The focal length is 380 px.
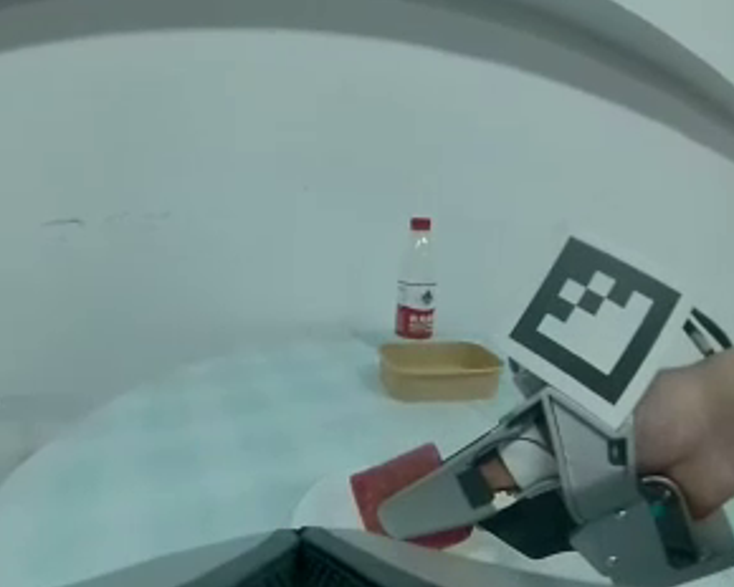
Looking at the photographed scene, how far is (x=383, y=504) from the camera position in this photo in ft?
0.658

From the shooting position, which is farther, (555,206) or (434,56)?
(555,206)

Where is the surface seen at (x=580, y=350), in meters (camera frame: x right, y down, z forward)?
(0.084, 0.020, 0.145)

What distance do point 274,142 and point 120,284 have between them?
0.398 metres

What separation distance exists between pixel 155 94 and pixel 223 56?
0.142m

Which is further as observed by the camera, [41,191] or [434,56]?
[434,56]

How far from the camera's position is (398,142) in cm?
76.6

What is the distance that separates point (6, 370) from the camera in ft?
1.844

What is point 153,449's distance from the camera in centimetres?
33.5

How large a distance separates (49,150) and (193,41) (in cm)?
33.3

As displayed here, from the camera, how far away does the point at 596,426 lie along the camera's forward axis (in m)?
0.135

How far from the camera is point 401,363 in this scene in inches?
23.27

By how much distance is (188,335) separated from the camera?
0.691 meters

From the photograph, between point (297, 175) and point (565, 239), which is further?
point (297, 175)

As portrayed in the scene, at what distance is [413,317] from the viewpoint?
642mm

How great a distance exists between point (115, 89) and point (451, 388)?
75.3cm

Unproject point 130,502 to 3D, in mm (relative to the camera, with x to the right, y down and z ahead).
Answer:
(-199, 179, 255)
